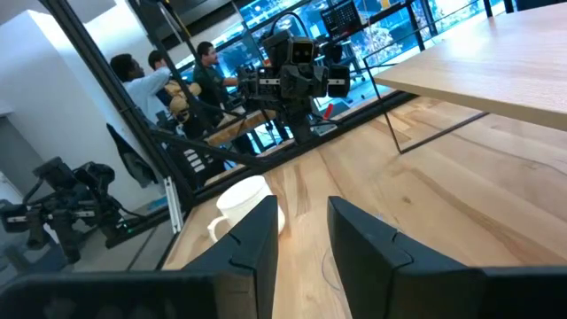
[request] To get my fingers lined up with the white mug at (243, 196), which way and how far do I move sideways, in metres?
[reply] Should be 0.071 metres to the left.
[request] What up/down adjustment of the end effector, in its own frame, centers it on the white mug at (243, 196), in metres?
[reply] Go 0.152 metres down.
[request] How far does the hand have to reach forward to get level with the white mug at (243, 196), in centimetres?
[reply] It's 29.8 centimetres.
